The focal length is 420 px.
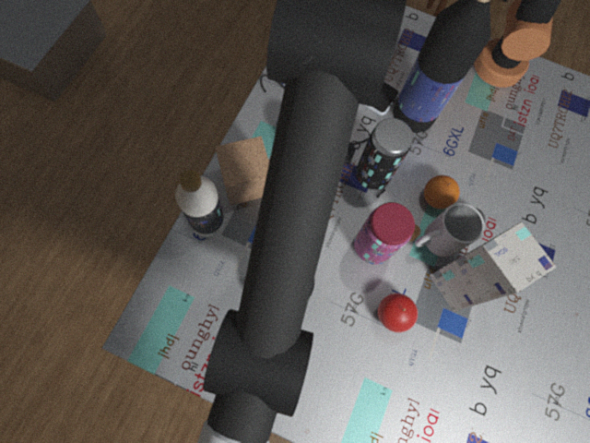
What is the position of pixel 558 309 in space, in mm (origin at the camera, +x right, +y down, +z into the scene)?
(468, 156, 747)

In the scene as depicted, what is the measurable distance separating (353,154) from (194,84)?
1.312 m

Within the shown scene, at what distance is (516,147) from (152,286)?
0.753 metres

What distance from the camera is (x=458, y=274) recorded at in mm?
659

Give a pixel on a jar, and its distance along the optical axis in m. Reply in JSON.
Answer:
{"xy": [384, 233], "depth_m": 0.634}

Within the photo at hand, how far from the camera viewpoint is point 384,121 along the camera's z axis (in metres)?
0.681

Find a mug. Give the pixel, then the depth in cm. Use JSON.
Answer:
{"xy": [457, 225], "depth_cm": 77.2}

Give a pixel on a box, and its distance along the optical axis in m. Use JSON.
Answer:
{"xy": [243, 169], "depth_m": 0.709}

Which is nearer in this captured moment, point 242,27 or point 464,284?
point 464,284

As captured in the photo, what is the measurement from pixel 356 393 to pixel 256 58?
1.656m

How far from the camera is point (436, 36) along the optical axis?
25.24 inches

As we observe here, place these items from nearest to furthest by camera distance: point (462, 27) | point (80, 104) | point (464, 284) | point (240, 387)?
point (240, 387) → point (462, 27) → point (464, 284) → point (80, 104)

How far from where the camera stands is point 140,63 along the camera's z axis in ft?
6.246

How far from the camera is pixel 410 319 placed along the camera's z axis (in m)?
0.672

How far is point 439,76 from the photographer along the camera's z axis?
690 mm

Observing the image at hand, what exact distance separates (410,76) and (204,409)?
4.138 feet

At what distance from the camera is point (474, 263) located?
0.604m

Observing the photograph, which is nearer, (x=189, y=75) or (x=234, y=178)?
(x=234, y=178)

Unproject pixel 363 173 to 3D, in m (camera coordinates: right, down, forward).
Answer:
(0.125, -0.088, 0.762)

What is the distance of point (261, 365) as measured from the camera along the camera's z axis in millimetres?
397
